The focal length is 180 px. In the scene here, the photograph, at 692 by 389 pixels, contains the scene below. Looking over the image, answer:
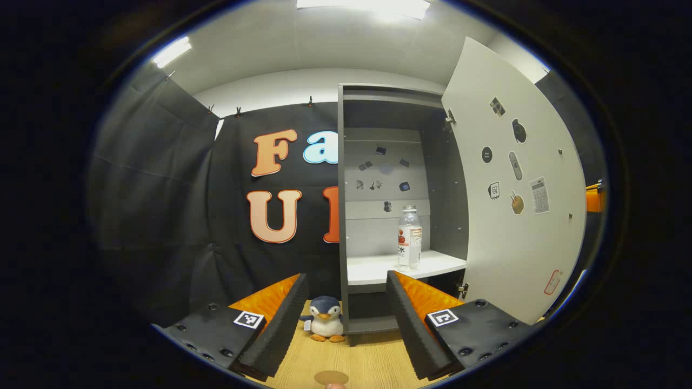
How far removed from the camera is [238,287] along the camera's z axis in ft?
2.486

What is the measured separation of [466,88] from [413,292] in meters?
0.567

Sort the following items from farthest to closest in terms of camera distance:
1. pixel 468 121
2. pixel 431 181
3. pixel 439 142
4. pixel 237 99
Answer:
pixel 237 99 > pixel 431 181 > pixel 439 142 > pixel 468 121

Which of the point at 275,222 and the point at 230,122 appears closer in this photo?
the point at 275,222

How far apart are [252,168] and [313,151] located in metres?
0.386

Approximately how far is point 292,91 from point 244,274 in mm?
1699

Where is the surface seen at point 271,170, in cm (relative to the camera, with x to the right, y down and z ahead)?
(-41.5, -16.1, 89.6)

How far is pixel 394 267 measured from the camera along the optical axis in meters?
0.453

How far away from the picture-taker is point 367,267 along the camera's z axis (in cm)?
47.2

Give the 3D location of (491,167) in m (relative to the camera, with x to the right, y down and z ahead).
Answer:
(0.344, -0.078, 0.294)

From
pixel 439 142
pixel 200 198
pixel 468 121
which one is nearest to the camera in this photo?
pixel 468 121

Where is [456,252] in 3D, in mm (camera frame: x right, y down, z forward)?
(354, 204, 442)

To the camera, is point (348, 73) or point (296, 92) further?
point (348, 73)

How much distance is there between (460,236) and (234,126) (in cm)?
146.1

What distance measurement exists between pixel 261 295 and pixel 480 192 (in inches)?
19.13

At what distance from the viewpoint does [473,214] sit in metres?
0.373

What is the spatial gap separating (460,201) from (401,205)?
25.8 centimetres

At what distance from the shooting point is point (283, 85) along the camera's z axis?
50.27 inches

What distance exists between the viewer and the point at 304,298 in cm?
12.1

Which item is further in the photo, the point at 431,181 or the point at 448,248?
the point at 431,181

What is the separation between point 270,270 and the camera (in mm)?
802

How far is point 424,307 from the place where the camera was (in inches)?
3.10

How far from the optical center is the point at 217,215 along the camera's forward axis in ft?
2.636
